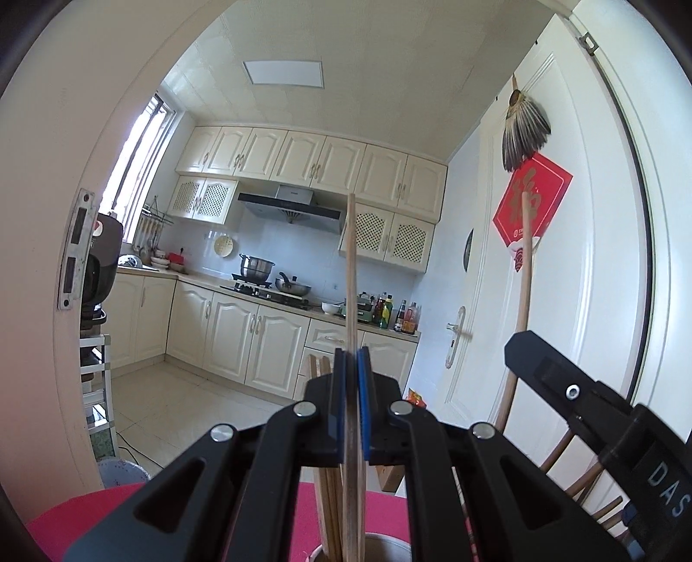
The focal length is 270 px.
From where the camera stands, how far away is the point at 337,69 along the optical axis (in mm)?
1287

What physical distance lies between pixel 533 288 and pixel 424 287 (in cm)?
157.4

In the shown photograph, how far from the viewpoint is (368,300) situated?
214.7 centimetres

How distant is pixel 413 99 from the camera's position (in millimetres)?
1433

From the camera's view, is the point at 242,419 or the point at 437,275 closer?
the point at 242,419

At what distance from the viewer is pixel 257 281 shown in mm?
2184

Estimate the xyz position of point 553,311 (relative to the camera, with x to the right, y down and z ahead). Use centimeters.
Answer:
(46.1, 4.9, 46.5)

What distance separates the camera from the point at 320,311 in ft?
7.153

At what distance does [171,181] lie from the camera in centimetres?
207.9

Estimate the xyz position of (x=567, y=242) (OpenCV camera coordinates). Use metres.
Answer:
(0.499, -0.105, 0.444)

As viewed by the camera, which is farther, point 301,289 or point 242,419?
point 301,289

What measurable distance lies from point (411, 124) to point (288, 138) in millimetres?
1100

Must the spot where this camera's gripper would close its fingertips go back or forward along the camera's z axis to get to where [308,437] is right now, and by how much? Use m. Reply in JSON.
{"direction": "back", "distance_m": 0.060}

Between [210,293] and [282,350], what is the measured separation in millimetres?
737

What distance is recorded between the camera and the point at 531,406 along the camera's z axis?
0.446 m

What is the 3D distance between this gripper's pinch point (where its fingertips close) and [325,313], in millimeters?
1999

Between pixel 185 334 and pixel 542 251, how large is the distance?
2361 millimetres

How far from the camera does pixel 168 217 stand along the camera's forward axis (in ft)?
7.281

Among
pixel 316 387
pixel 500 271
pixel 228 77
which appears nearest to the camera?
pixel 316 387

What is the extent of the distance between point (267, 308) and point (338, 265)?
79.2 cm

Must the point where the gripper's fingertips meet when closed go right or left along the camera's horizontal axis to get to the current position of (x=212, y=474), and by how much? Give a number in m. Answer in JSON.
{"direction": "left", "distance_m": 0.033}

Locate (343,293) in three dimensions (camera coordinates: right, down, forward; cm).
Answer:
(-4.2, 3.8, 241.3)

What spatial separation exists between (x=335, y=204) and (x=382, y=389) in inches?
91.78

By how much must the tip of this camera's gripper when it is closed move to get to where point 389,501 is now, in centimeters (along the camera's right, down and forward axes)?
(5.7, 25.8, 14.6)

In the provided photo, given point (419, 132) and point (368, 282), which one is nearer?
point (419, 132)

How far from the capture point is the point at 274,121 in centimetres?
202.9

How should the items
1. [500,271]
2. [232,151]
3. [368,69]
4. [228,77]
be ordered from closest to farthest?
1. [500,271]
2. [368,69]
3. [228,77]
4. [232,151]
